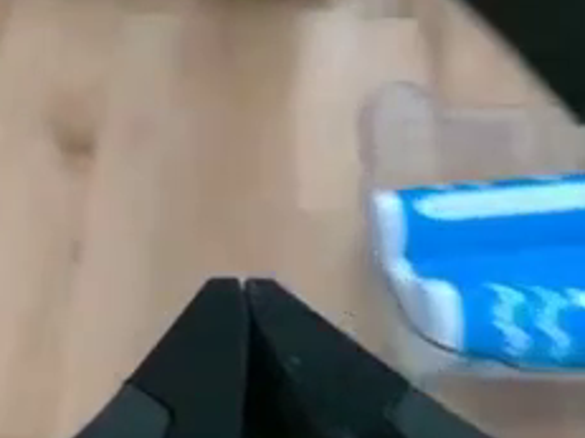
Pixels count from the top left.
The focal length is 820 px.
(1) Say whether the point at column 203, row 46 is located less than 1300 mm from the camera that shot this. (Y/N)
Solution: Y
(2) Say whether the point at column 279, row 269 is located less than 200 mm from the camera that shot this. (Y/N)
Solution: N
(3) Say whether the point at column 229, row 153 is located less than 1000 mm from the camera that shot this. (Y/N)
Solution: Y
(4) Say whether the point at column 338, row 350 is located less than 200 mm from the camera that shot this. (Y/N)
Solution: Y
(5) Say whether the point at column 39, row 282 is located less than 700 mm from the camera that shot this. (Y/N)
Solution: Y
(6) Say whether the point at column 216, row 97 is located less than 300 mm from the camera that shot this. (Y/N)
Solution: N
